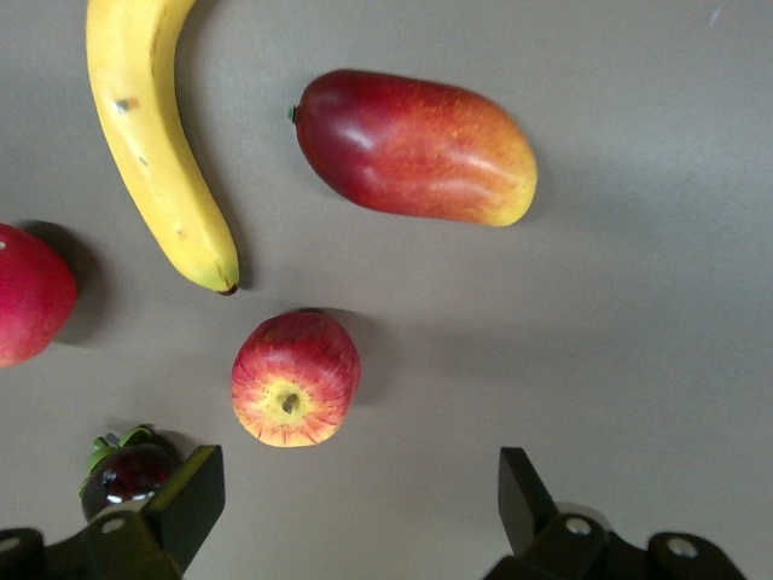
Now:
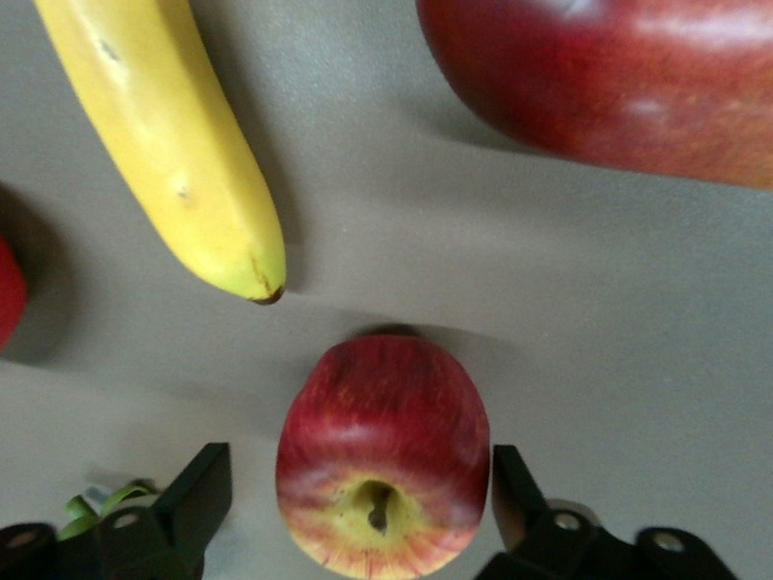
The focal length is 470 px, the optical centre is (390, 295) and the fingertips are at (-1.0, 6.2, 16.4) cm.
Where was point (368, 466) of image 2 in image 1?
[279, 372]
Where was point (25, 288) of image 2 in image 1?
[76, 292]
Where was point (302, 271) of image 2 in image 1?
[251, 276]
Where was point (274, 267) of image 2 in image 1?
[231, 272]
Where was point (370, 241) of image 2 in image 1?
[290, 257]
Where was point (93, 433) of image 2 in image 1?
[112, 392]
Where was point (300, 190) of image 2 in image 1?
[248, 228]
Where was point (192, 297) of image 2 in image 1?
[182, 295]
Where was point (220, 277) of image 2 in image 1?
[199, 278]
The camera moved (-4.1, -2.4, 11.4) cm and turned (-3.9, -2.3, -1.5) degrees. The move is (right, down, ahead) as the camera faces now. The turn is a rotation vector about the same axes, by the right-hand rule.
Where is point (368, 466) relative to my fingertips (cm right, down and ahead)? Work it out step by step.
In image 1: (279, 372)
Lens distortion: small
With the camera's turn undone = (279, 372) rotated by (3.9, 2.3, 1.5) degrees = (298, 336)
Parallax in y = 336 - 466 = -130 px
Pixels from centre = 336 - 295 = 41 px
Depth = (focal length · move down - pixels from centre · move ahead) / parallax = (470 · (-2.4) - 41 · 11.4) / (-130) = (-1128 - 467.4) / (-130) = -1595.4 / (-130) = 12.3 cm
Right of the camera = (x - centre x) · depth / focal length = (368 - 390) · 12.3 / 470 = -0.6 cm
Down from the camera = (y - centre y) · depth / focal length = (466 - 295) · 12.3 / 470 = 4.5 cm
Offset = (right, down, depth) - fingertips = (-0.6, 4.5, 12.3) - (-1.0, 6.2, 16.4) = (0.4, -1.7, -4.1) cm
Between the fingers? no
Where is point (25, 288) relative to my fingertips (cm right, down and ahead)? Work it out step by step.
In image 1: (76, 292)
Lens distortion: small
With the camera's turn undone = (76, 292) rotated by (3.9, 2.3, 1.5) degrees = (102, 253)
Parallax in x = 102 - 25 = 77 px
Pixels from centre = 102 - 390 = -288 px
Depth = (focal length · move right - pixels from centre · move ahead) / parallax = (470 · (-4.1) - (-288) · 11.4) / 77 = (-1927 - (-3283.2)) / 77 = 1356.2 / 77 = 17.6 cm
Right of the camera ≈ -13.9 cm
Down from the camera ≈ -0.3 cm
Offset = (right, down, depth) - fingertips = (-13.9, -0.3, 17.6) - (-1.0, 6.2, 16.4) = (-12.9, -6.5, 1.2) cm
Between the fingers? no
